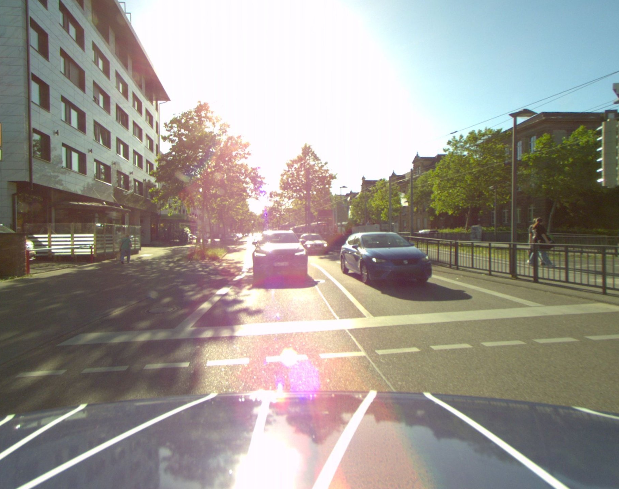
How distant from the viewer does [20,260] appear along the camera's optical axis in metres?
9.67

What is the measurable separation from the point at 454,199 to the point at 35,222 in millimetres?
48533

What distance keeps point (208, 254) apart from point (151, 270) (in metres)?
6.28

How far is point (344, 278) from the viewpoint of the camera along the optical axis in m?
11.4

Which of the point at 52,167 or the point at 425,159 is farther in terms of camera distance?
the point at 425,159

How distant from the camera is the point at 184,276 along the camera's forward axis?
38.8 feet

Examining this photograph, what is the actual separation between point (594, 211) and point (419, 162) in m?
39.4

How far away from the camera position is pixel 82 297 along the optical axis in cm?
751

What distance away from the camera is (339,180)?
40.2m

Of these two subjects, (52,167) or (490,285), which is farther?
(52,167)

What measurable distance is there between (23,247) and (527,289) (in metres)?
15.8

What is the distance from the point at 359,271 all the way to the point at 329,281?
1596 millimetres

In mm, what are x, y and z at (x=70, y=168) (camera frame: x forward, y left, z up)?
(18603, 16136, 5115)

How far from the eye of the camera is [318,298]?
7.89 m

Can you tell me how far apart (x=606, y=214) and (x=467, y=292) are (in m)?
42.5

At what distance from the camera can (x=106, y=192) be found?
911 inches

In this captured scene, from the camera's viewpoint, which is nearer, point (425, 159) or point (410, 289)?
point (410, 289)

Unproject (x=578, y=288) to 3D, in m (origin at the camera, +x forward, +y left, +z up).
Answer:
(8.70, -6.53, -1.09)

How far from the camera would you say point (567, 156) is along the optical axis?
33.8 m

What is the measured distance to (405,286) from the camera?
9382 mm

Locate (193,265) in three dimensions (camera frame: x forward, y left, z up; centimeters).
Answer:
(1579, 630, -111)

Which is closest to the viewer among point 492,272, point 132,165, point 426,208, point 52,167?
point 492,272

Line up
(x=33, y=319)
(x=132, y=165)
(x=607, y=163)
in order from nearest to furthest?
(x=33, y=319)
(x=607, y=163)
(x=132, y=165)
